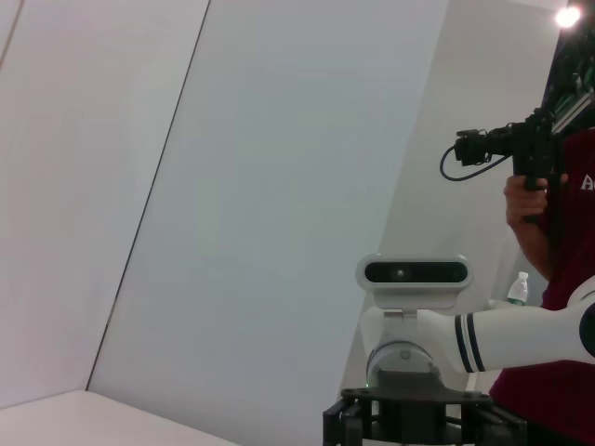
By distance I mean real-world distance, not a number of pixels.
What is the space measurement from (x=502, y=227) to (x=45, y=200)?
1.510 meters

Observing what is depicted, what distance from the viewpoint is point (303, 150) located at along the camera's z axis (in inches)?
36.69

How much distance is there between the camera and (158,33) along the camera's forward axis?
828 millimetres

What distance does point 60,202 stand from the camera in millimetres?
708

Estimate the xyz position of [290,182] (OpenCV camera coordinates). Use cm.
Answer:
(-0.2, -7.1, 92.6)

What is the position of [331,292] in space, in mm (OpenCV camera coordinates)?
(64, 107, 904)

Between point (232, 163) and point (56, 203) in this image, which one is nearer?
point (56, 203)

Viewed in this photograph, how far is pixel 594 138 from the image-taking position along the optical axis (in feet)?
3.382

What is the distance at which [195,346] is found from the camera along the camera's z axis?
0.918 meters

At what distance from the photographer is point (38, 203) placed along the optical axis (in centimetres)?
66.8

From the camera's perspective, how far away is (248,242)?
3.012 feet

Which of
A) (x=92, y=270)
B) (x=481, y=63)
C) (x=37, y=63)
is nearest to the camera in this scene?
(x=37, y=63)

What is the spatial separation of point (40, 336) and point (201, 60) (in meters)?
0.501

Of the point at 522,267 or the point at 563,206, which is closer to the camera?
the point at 563,206

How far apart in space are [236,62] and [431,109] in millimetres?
1116

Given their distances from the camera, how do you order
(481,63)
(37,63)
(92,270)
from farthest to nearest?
(481,63) → (92,270) → (37,63)

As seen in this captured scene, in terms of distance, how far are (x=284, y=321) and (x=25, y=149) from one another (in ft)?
1.522

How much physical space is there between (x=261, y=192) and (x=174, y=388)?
346 millimetres

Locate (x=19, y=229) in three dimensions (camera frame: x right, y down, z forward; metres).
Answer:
(-0.310, 0.004, 0.653)

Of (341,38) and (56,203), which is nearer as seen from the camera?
(56,203)

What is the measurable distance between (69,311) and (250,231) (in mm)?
294

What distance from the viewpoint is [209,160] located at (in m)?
0.934

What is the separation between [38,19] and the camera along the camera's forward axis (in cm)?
58.9
